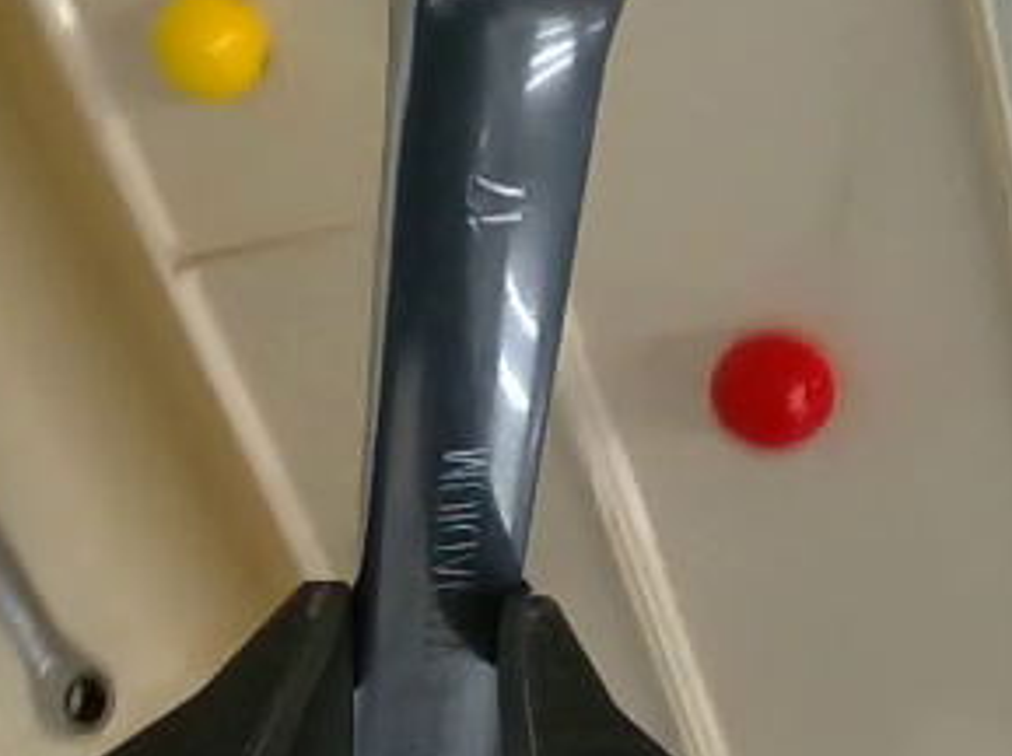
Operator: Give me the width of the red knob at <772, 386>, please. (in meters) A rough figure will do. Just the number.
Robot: 0.02
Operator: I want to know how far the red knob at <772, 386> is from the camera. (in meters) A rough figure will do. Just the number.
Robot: 0.21
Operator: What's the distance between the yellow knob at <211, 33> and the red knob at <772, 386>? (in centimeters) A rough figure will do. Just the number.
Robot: 11
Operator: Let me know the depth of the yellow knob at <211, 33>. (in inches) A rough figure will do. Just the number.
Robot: 9
